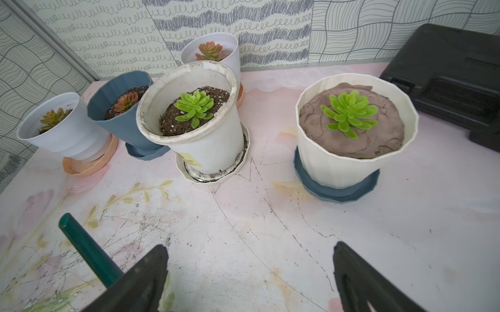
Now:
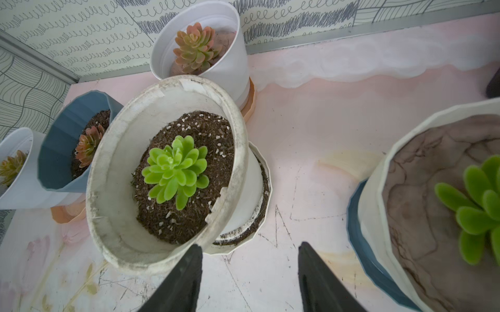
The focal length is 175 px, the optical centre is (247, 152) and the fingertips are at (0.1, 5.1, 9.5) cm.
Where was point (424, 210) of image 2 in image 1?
[319, 121]
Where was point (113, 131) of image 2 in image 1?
[156, 85]
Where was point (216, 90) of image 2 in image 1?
[223, 66]
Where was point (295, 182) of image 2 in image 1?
[265, 143]
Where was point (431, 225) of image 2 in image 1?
[321, 126]
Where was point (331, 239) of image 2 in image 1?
[285, 174]
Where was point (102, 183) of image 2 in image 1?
[145, 111]
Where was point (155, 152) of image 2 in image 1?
[183, 94]
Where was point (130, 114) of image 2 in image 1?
[167, 78]
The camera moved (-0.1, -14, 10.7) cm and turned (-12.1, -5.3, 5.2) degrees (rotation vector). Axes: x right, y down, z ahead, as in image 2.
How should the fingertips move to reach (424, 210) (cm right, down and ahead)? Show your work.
Same point in image 1: (319, 121)
Lens distortion: small
With the camera's turn undone = (319, 121) rotated by (12.1, 5.3, -5.2) degrees = (339, 70)
Disparity in y = 70 - 210 = -140 px
Pixels from centre = 70 - 152 = -82 px
Depth = (focal length * move down - pixels from centre * move ahead) / disparity = (175 * (-14) - (-82) * 10.7) / (-140) = (-2450 - (-877.4)) / (-140) = -1572.6 / (-140) = 11.2 cm
Right of the camera ~ 11.3 cm
Down from the camera ~ 3.5 cm
Offset = (right, down, depth) - fingertips = (11.3, 3.5, 11.2) - (0.1, 5.1, 9.5) = (11.2, -1.6, 1.7) cm
Between the fingers? no
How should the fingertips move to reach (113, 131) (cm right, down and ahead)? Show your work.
Same point in image 1: (156, 85)
Lens distortion: small, but non-square pixels can throw off triangulation
Depth ~ 18.9 cm
Right of the camera = (x - centre x) * depth / focal length = (113 - 247) * 18.9 / 175 = -14.5 cm
Down from the camera = (y - centre y) * depth / focal length = (131 - 152) * 18.9 / 175 = -2.3 cm
Offset = (right, down, depth) - fingertips = (-14.5, -2.3, 18.9) - (0.1, 5.1, 9.5) = (-14.6, -7.4, 9.4) cm
Between the fingers? no
